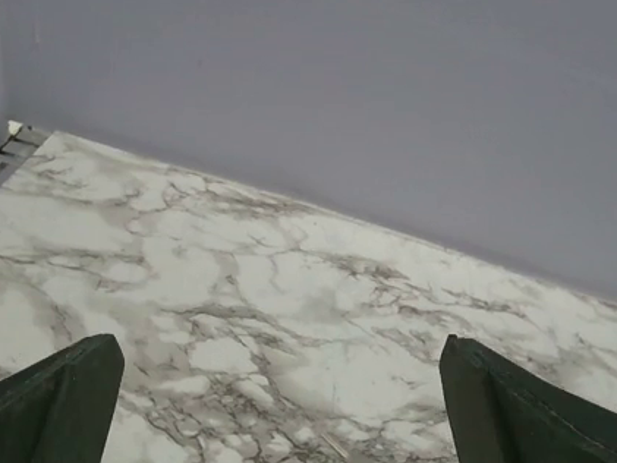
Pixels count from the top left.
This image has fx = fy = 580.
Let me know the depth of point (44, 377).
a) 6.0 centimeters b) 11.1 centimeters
b
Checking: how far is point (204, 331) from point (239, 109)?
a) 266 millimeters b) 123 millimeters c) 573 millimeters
a
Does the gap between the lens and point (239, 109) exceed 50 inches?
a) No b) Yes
a
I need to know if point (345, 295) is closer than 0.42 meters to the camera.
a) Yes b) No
b
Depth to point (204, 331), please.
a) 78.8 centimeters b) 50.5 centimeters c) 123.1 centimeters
b
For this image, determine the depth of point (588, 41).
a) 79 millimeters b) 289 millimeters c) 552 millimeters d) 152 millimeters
c
